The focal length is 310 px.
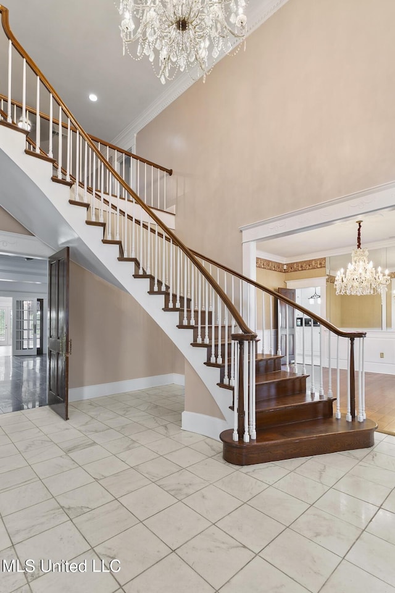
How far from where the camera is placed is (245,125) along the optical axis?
4520 millimetres

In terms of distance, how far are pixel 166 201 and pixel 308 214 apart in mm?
3187

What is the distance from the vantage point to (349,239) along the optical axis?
7.04 meters

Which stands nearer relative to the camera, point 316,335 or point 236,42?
point 236,42

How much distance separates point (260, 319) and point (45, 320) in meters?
8.22

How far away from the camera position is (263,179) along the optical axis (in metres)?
4.25

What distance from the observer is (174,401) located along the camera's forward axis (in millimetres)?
4906

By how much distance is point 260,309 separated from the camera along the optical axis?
7.54 m

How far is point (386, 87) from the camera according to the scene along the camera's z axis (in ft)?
10.3

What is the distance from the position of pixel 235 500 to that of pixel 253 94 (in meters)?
4.89

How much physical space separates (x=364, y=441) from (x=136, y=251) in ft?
11.9

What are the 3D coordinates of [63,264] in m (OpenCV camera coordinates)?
(-1.88, -0.45, 4.38)

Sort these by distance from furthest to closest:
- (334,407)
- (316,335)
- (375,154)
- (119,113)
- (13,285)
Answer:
(13,285) → (316,335) → (119,113) → (334,407) → (375,154)

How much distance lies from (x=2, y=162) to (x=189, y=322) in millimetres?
2656

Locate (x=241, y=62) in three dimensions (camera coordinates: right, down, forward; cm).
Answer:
(66, -348, 464)

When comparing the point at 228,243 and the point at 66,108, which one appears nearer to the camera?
the point at 66,108

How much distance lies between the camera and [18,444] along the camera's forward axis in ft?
10.8

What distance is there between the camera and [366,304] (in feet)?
24.8

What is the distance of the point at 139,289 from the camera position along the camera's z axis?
3764 millimetres

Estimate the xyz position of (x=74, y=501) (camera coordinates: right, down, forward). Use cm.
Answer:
(-88, 148, 225)

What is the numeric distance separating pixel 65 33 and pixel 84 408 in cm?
575

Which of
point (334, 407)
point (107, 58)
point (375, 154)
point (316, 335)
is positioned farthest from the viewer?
point (316, 335)

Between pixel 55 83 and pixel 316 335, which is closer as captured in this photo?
pixel 55 83
